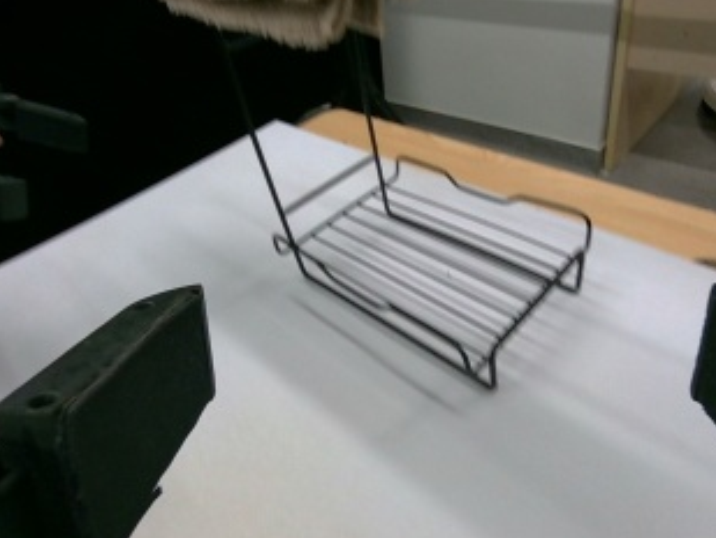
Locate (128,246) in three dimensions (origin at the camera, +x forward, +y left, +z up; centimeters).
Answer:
(53.2, 23.1, 2.2)

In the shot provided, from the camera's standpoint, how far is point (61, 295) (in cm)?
49.3

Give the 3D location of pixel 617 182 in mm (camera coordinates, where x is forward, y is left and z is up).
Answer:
(1432, -774, 260)

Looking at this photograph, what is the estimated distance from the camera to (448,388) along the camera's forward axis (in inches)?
12.68

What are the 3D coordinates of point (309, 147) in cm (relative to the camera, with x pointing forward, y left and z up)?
(62.6, 5.8, 15.0)

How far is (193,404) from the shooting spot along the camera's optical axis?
87mm

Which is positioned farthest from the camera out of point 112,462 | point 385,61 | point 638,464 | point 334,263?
point 385,61

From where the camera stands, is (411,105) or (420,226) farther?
(411,105)

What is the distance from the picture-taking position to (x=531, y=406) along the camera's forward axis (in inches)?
11.78

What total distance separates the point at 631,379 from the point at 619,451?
0.166 ft

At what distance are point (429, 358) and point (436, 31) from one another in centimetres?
156.4

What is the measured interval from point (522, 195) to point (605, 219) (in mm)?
84

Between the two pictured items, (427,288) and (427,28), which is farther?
(427,28)

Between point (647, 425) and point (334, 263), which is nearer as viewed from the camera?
point (647, 425)

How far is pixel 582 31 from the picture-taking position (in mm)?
1285

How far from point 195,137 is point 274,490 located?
1489 millimetres

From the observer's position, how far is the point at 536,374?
12.39 inches

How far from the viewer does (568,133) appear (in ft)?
4.885

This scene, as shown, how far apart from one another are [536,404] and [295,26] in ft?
0.801

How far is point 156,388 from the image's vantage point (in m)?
0.077

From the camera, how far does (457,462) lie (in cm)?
28.4

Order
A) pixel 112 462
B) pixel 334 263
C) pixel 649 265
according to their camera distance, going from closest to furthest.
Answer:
pixel 112 462 < pixel 649 265 < pixel 334 263

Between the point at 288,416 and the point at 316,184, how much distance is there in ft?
0.949
